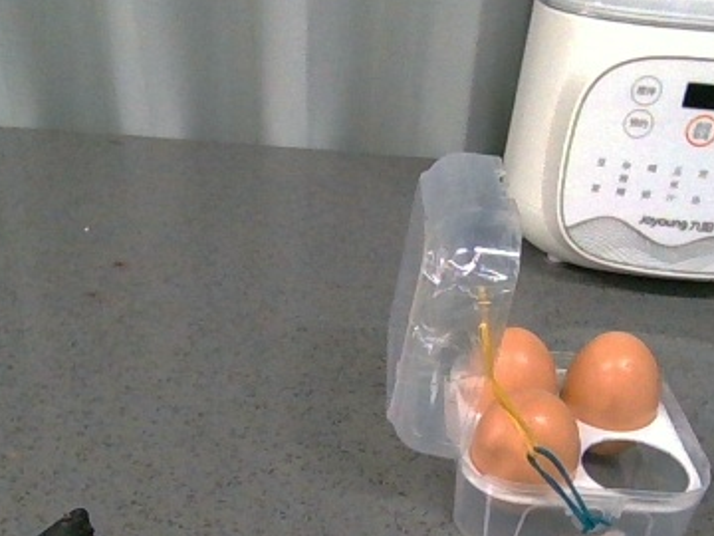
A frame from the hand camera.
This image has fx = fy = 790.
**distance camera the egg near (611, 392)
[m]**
0.337

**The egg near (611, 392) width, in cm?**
4.0

